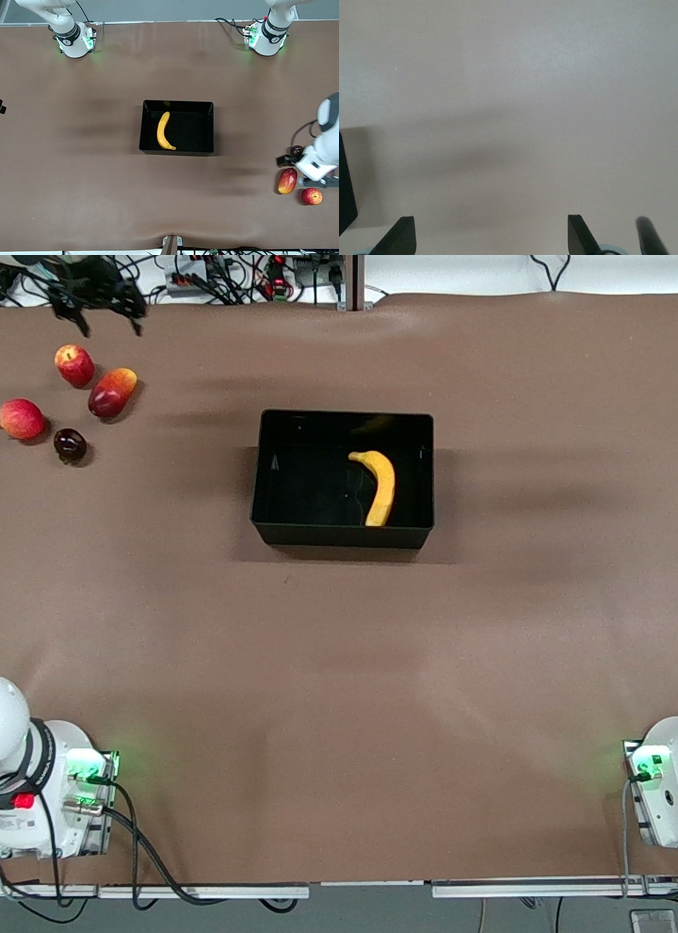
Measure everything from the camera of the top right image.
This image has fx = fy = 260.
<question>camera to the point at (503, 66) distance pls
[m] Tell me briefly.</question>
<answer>0.561 metres.</answer>
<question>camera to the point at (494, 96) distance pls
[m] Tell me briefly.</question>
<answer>0.573 metres.</answer>
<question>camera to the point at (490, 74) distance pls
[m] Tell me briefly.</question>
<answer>0.565 metres.</answer>
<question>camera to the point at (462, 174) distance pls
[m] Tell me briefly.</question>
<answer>0.606 metres.</answer>
